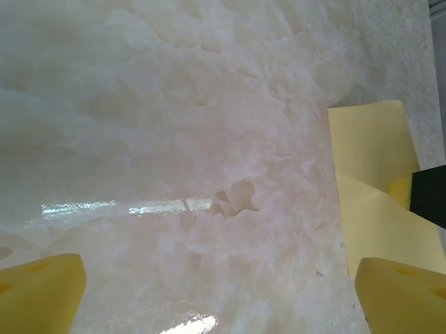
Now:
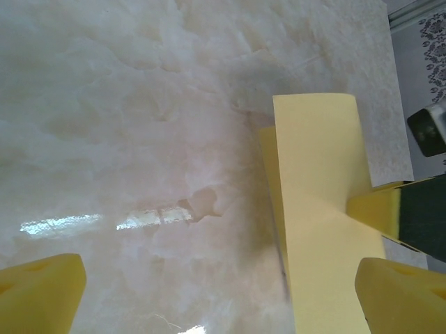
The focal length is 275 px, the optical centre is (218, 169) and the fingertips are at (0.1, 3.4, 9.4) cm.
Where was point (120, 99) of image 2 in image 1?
[159, 79]
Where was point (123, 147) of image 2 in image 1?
[161, 133]
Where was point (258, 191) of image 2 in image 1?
[295, 184]
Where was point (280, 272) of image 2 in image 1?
[315, 271]
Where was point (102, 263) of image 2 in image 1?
[139, 257]
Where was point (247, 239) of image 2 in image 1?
[283, 235]
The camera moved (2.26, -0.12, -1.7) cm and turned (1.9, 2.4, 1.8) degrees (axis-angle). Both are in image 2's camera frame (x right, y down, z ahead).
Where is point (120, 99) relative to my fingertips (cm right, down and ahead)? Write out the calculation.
In image 1: (159, 79)
Lens distortion: small
Corrected for the turn = (159, 79) rotated by (-1.9, -2.4, -1.8) degrees = (145, 90)
Parallax in x = 145 - 120 = 25 px
Pixels from centre = 145 - 218 = -73 px
Depth = (focal length * move right - pixels from centre * move ahead) / parallax = (275 * 2.26 - (-73) * (-1.7)) / 25 = (621.5 - 124.1) / 25 = 497.4 / 25 = 19.9 cm
Right of the camera = (x - centre x) * depth / focal length = (120 - 218) * 19.9 / 275 = -7.1 cm
Down from the camera = (y - centre y) * depth / focal length = (99 - 169) * 19.9 / 275 = -5.1 cm
From the fingertips = (right, down, depth) - fingertips = (-7.1, -5.1, 19.9) - (0.1, 3.4, 9.4) = (-7.2, -8.5, 10.5) cm
Would closing now pinch that exact spot? no
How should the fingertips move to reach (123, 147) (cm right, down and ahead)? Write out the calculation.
In image 1: (161, 133)
Lens distortion: small
Corrected for the turn = (161, 133) rotated by (-1.9, -2.4, -1.8) degrees = (148, 144)
Parallax in x = 148 - 123 = 25 px
Pixels from centre = 148 - 218 = -70 px
Depth = (focal length * move right - pixels from centre * move ahead) / parallax = (275 * 2.26 - (-70) * (-1.7)) / 25 = (621.5 - 119) / 25 = 502.5 / 25 = 20.1 cm
Right of the camera = (x - centre x) * depth / focal length = (123 - 218) * 20.1 / 275 = -6.9 cm
Down from the camera = (y - centre y) * depth / focal length = (147 - 169) * 20.1 / 275 = -1.6 cm
From the fingertips = (right, down, depth) - fingertips = (-6.9, -1.6, 20.1) - (0.1, 3.4, 9.4) = (-7.0, -5.0, 10.7) cm
Would closing now pinch that exact spot? no
